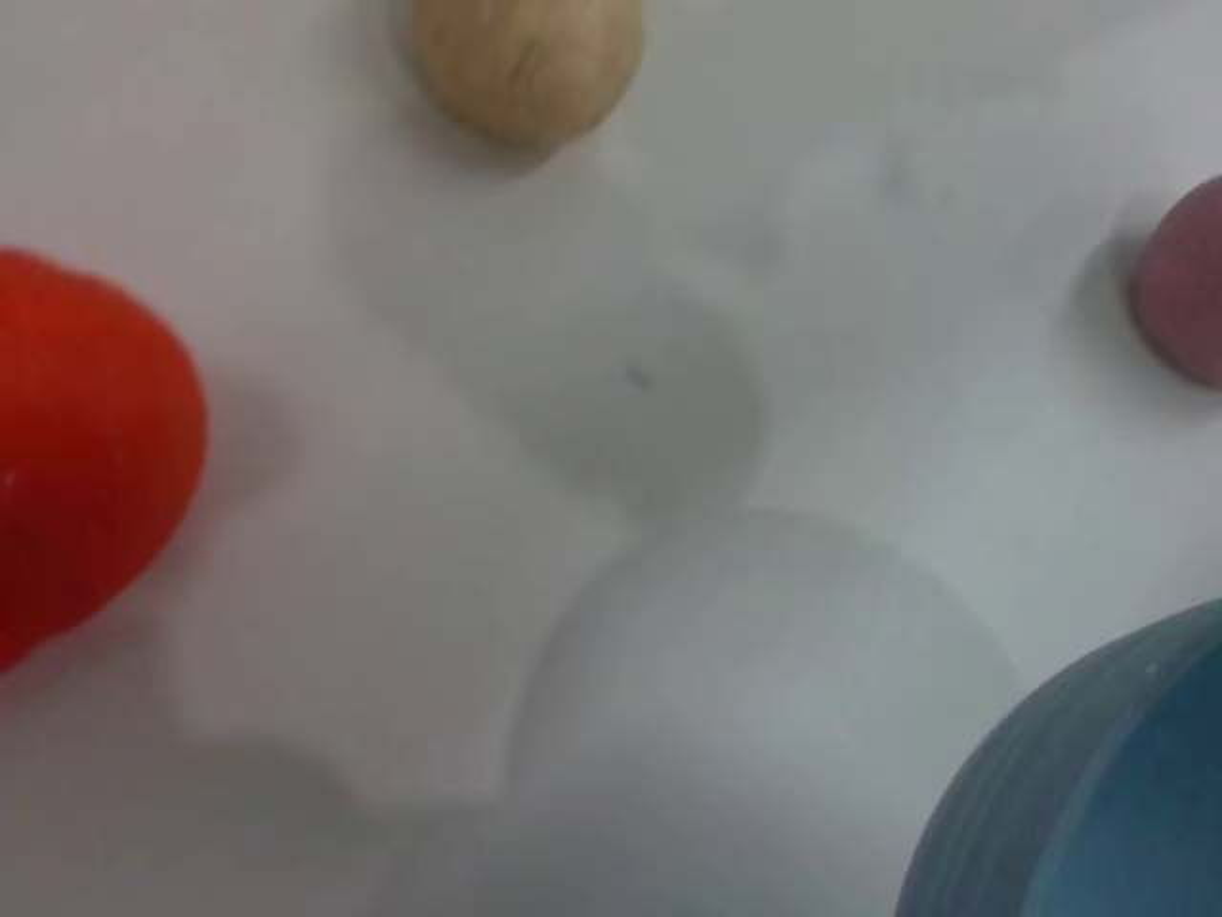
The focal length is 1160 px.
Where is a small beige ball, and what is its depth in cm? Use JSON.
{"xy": [531, 71], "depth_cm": 28.5}
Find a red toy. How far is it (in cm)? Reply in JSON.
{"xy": [104, 415], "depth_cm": 20.7}
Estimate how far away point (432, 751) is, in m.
0.257
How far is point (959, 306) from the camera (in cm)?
34.6
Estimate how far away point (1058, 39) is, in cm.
39.6
